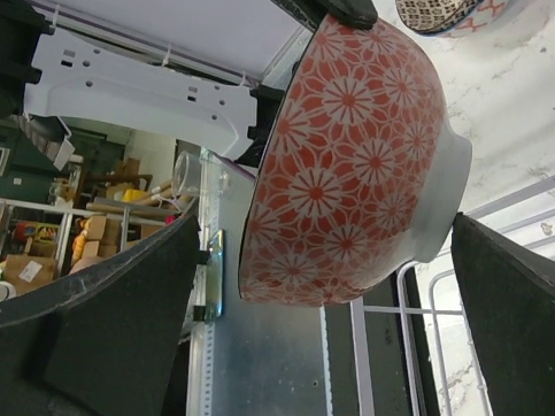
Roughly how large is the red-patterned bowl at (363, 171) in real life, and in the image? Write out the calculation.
Physical size ≈ 8.9 cm
Opposite edges: (319, 305), (408, 38)
Apparent size = √((408 - 319)² + (305 - 38)²) = 281 px
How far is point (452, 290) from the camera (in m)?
0.389
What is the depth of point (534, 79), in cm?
36.5
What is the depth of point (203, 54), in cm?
82.5
